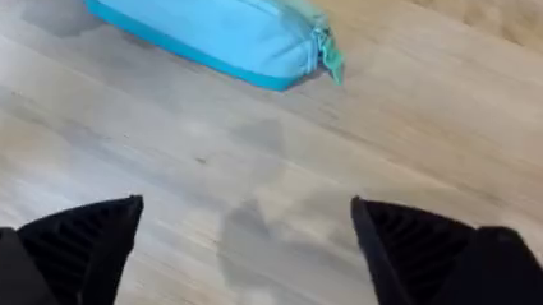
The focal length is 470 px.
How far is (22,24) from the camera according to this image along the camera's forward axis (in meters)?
0.457

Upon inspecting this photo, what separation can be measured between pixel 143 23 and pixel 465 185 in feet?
1.044

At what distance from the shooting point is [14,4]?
45.9cm

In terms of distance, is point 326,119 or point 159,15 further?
point 326,119

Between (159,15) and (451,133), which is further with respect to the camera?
(451,133)

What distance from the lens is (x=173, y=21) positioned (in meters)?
0.396

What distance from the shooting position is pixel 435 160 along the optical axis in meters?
0.425

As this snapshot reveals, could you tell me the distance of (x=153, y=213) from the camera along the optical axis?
435 mm

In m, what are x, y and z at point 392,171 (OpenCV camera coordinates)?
(0.108, 0.017, 0.426)

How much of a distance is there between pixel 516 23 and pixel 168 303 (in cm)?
40.3

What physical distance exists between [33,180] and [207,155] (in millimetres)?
175

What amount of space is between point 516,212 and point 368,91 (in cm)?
16.5

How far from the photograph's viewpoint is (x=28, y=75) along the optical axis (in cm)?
45.2

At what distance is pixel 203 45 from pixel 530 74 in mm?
286

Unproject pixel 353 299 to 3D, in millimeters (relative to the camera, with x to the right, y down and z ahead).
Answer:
(73, 132, 420)

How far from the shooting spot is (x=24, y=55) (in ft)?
1.490

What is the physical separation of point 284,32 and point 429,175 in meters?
0.182

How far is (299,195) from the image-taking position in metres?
0.430

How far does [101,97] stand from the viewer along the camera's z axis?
1.465ft

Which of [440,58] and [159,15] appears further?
[440,58]

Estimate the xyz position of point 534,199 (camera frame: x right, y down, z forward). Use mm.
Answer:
(226, 41, 418)
